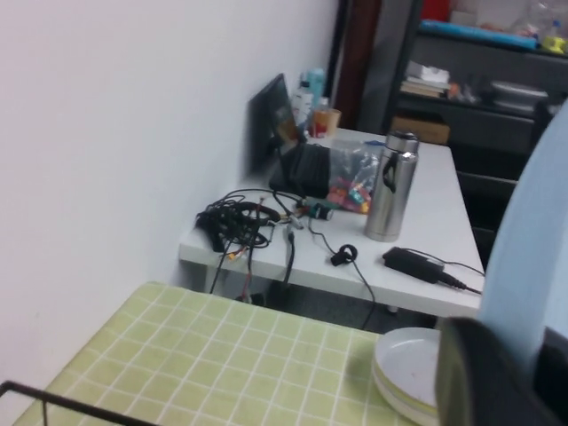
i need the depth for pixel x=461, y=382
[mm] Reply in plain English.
It's roughly 84 millimeters from the lens.
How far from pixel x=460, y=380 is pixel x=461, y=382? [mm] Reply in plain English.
I get 1 millimeter.
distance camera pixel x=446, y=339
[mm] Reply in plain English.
101 millimeters.
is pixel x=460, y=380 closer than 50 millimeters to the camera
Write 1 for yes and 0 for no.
0
